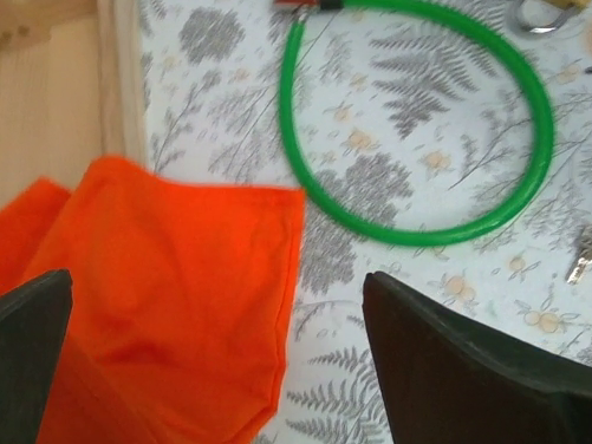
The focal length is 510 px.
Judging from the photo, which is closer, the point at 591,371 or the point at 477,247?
the point at 591,371

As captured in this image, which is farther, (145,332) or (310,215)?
(310,215)

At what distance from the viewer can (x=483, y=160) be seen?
39.2cm

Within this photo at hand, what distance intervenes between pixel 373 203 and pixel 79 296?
233 millimetres

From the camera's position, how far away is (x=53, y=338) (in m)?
0.13

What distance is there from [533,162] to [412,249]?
101 millimetres

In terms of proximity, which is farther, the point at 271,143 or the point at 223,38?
the point at 223,38

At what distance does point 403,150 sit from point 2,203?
36.2 centimetres

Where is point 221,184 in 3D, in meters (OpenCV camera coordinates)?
(-0.063, -0.031, 0.418)

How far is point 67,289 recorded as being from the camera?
14.0cm

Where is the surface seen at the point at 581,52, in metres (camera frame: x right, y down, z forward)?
(0.205, -0.123, 0.397)

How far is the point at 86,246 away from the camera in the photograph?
37.2cm

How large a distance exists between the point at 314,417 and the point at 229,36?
32.6cm

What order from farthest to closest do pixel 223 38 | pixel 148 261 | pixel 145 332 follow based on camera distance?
pixel 223 38
pixel 148 261
pixel 145 332

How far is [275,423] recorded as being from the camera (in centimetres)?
37.4

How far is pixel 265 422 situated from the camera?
1.138 ft

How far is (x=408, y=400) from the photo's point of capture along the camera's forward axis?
0.391 ft

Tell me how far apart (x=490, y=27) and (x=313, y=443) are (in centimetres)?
33.9

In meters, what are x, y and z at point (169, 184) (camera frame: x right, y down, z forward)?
(-0.105, -0.031, 0.412)

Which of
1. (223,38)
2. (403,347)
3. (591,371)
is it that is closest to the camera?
(591,371)

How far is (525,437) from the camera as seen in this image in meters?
0.08

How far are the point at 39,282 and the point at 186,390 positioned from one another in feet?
0.75

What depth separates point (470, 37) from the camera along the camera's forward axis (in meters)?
0.41
